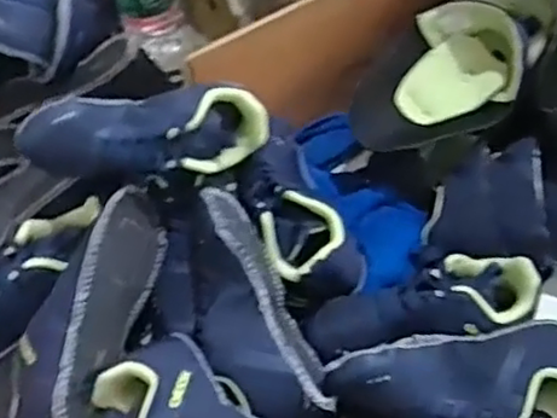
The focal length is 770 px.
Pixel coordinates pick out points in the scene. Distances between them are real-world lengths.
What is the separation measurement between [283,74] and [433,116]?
0.506 feet

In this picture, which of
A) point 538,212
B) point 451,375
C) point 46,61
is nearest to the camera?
point 451,375

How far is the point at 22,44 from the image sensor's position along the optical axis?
74.1 cm

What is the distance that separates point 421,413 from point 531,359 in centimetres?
9.2

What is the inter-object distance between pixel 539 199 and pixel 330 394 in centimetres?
23.6

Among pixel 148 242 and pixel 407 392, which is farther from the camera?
pixel 148 242

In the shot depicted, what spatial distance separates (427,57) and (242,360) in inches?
13.19

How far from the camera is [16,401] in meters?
0.597

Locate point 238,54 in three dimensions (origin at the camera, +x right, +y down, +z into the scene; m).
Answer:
(-0.036, -0.140, 0.695)

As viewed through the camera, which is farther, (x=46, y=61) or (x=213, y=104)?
(x=46, y=61)

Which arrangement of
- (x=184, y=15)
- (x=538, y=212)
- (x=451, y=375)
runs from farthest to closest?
1. (x=184, y=15)
2. (x=538, y=212)
3. (x=451, y=375)

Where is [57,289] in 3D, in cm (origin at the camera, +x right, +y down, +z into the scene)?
(-16.6, 6.0, 60.7)

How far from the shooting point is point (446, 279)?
61.4 cm

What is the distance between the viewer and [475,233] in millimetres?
635

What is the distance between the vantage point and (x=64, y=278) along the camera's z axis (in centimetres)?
61.0

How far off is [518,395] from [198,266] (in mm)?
264

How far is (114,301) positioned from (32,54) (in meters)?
0.270

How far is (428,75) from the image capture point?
71.9cm

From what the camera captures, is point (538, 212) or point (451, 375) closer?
point (451, 375)

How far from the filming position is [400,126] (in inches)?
27.56

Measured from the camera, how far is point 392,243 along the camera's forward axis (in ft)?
2.232

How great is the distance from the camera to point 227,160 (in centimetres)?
66.3

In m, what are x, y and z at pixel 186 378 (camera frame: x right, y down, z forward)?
(-0.063, 0.117, 0.553)
